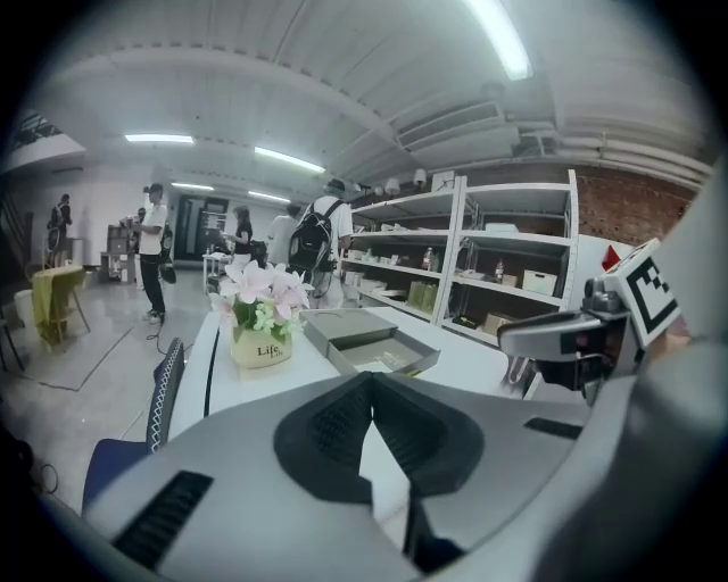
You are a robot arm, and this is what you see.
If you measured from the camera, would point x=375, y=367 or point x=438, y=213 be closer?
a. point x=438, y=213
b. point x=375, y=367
b.
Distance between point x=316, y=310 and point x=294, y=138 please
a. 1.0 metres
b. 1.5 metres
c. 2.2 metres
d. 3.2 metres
d.
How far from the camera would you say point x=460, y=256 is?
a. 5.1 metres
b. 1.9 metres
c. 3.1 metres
b.
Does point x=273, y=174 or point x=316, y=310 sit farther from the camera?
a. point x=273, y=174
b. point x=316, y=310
a.
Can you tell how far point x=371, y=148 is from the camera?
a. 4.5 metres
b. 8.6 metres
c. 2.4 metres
c.
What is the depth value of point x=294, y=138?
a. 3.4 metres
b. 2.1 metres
b.
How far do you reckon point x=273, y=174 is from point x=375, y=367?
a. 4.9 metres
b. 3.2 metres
a.
